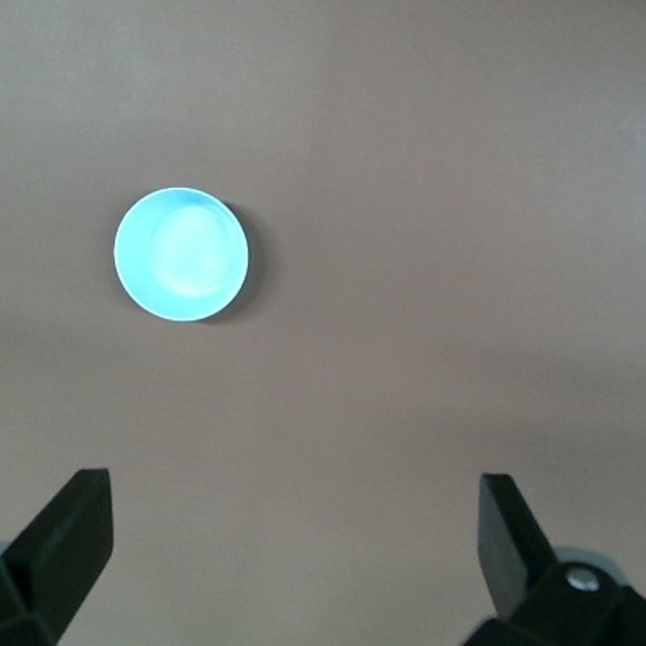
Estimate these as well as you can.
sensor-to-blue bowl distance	60 centimeters
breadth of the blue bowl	12 centimeters
